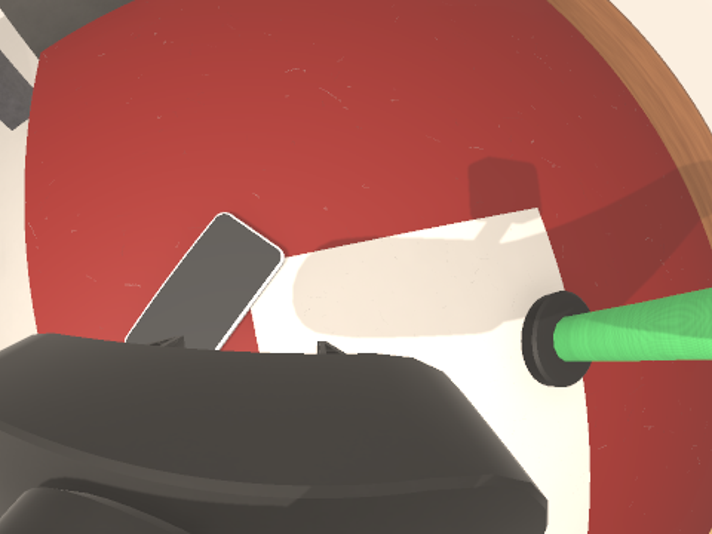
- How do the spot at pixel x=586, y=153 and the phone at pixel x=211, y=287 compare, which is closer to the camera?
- Between the spot at pixel x=586, y=153 and the phone at pixel x=211, y=287, the one closer to the camera is the phone at pixel x=211, y=287.
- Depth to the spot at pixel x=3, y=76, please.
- From the viewpoint of this photo, the spot at pixel x=3, y=76 is 77.5 cm away.
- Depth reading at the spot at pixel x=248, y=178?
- In this image, the depth of the spot at pixel x=248, y=178 is roughly 27.9 cm.
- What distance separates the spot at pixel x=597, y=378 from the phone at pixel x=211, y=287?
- Going straight from the spot at pixel x=597, y=378 to the phone at pixel x=211, y=287 covers 39.3 cm.
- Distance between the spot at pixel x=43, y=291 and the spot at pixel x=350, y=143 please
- Taking depth into account, the spot at pixel x=43, y=291 and the spot at pixel x=350, y=143 are 34.3 cm apart.
